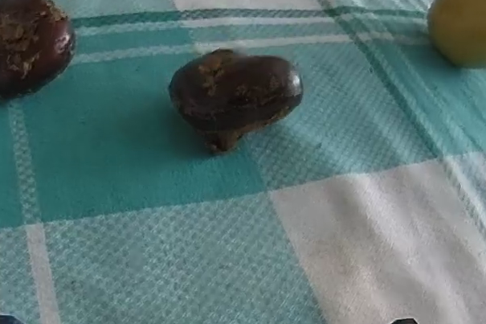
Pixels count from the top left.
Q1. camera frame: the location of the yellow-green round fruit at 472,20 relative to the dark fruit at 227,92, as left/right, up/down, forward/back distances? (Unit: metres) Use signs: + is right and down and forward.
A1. +0.127, -0.055, +0.063

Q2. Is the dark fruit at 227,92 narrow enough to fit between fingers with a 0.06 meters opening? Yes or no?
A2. Yes

